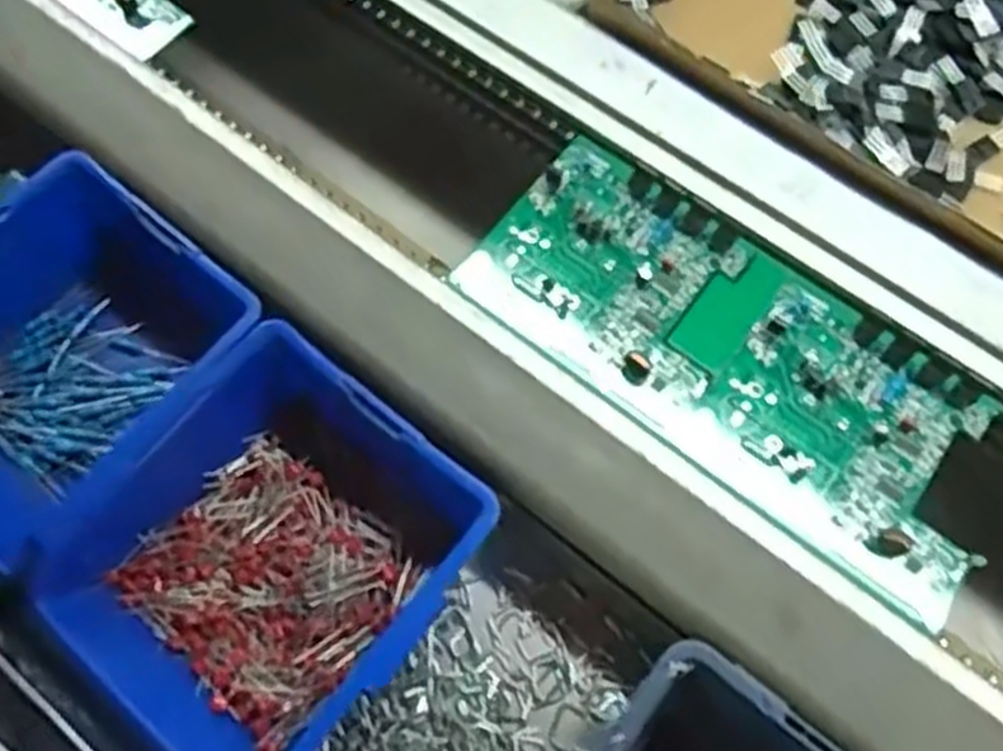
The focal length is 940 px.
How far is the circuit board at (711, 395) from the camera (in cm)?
37.7
